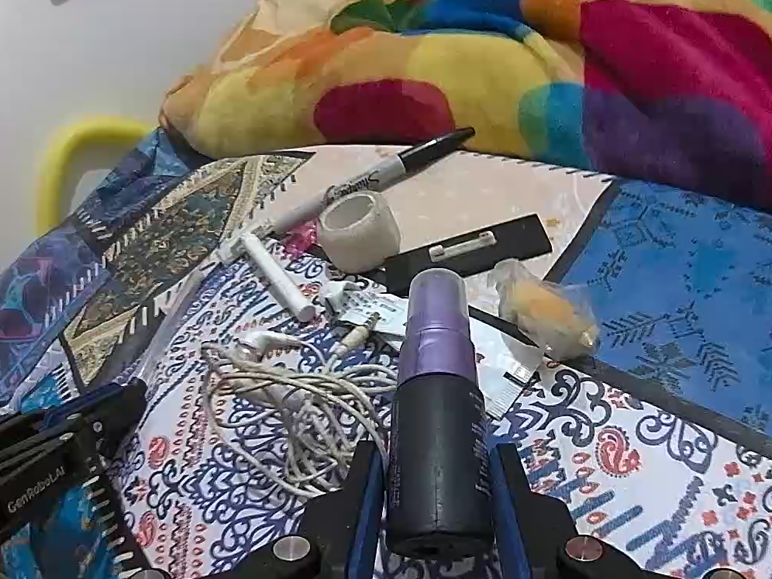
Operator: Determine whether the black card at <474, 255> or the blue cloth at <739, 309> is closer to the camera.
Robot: The blue cloth.
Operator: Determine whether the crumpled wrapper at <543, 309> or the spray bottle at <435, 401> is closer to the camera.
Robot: The spray bottle.
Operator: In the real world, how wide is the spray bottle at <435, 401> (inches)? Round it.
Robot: 1in.
